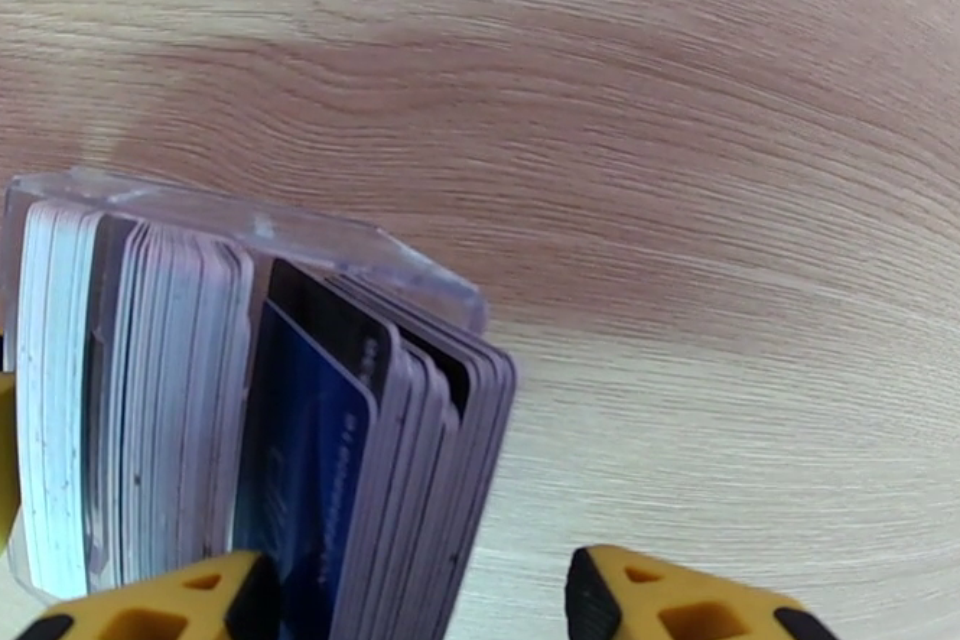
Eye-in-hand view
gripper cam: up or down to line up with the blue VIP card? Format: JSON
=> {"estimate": "up"}
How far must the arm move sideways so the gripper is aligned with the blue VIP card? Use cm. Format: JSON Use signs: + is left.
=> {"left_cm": 1.7}
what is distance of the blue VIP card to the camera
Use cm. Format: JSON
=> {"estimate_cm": 8.2}
